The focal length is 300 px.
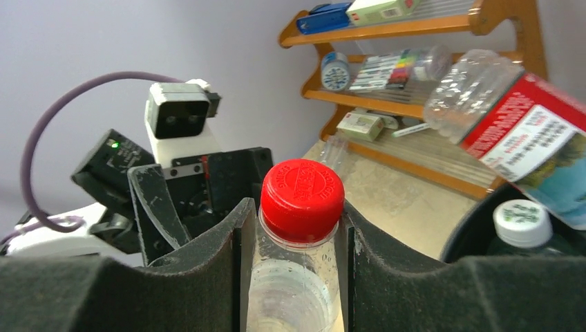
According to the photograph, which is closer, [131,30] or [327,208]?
[327,208]

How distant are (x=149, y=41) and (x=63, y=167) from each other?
346 millimetres

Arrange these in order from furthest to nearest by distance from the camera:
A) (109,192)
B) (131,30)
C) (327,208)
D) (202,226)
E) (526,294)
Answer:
1. (131,30)
2. (109,192)
3. (202,226)
4. (327,208)
5. (526,294)

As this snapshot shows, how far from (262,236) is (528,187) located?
173 mm

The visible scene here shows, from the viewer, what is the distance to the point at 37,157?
0.645 meters

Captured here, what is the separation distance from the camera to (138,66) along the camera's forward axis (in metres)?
0.657

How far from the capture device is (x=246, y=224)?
108mm

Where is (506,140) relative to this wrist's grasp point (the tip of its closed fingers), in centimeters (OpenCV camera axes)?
(13.0, -3.4, 3.2)

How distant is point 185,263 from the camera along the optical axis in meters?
0.070

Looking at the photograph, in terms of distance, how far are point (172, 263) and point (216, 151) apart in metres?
0.211

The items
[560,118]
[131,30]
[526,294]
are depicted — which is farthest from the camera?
[131,30]

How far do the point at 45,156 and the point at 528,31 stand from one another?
2.980ft

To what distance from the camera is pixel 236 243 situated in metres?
0.092

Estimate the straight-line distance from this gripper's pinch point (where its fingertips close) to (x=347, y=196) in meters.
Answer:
0.573

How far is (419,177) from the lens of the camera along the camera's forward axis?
0.611 meters

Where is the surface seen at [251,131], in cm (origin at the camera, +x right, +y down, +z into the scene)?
(-13.0, -10.5, 82.4)

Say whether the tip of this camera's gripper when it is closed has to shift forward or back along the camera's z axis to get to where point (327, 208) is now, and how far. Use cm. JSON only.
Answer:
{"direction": "back", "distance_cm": 4.1}

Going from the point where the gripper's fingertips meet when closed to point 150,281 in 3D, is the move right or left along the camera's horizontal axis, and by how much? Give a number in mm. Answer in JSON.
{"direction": "left", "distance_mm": 20}

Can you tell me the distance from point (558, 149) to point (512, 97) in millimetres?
39

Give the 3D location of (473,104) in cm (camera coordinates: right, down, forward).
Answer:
(11.3, -4.3, 19.1)

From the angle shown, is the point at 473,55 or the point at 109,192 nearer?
the point at 473,55

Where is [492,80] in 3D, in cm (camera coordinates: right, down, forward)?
(12.2, -5.6, 18.5)

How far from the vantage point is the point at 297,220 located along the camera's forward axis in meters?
0.107

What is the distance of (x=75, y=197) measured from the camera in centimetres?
70.4

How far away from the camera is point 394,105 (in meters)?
0.539

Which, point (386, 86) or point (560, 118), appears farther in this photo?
point (386, 86)

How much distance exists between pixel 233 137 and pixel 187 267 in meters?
0.770
